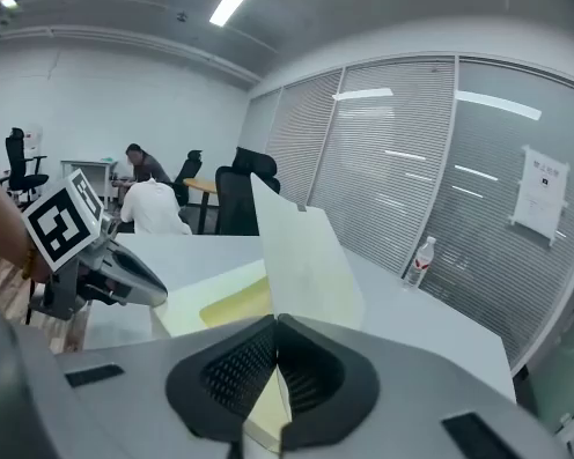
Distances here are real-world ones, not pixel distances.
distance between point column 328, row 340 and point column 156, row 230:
59.0 in
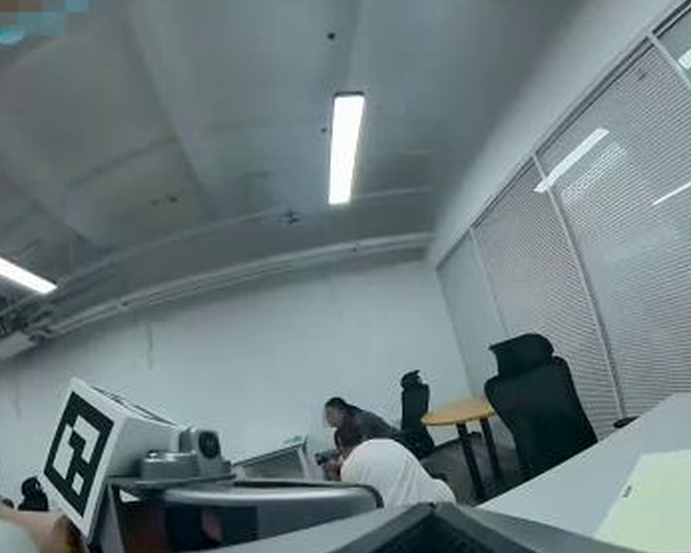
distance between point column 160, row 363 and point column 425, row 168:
154.5 in
